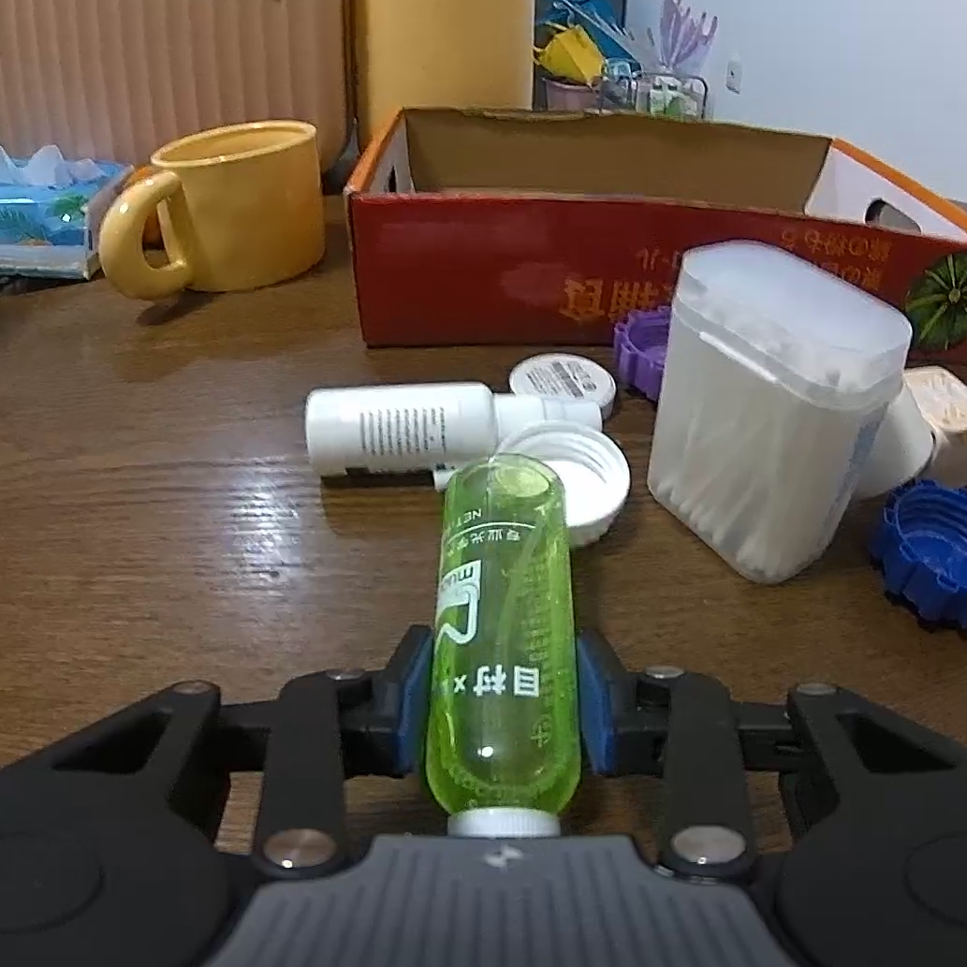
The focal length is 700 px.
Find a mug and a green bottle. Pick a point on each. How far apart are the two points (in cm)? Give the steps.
Mug: at (229, 209), depth ≈ 31.8 cm
Green bottle: at (505, 644), depth ≈ 13.1 cm
Gap across the image ≈ 21.8 cm
Depth gap = 31.8 - 13.1 = 18.7 cm
Distance = √(gap across the image² + depth gap²) = √(21.8² + 18.7²) = 28.7 cm
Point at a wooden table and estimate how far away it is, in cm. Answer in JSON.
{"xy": [42, 504], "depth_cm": 21.7}
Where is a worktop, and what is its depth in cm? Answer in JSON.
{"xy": [89, 522], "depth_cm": 21.0}
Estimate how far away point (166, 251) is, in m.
0.345
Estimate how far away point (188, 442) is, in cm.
24.6
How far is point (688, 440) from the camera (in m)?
0.199
